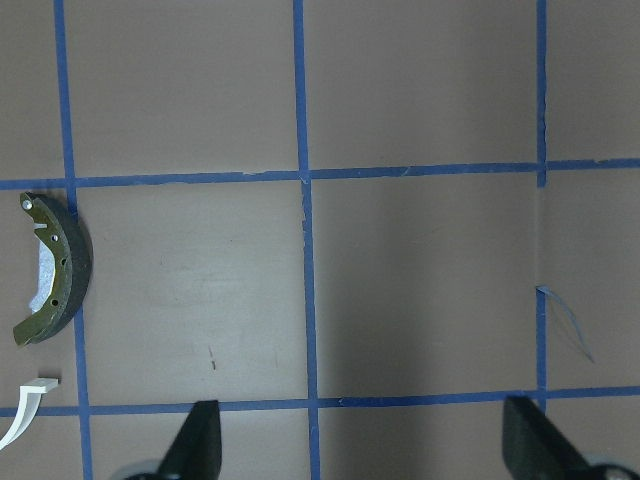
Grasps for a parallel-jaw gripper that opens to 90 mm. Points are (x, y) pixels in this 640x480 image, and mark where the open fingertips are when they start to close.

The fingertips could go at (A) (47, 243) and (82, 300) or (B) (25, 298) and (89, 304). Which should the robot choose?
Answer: B

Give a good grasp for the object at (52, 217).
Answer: [[32, 269], [97, 274]]

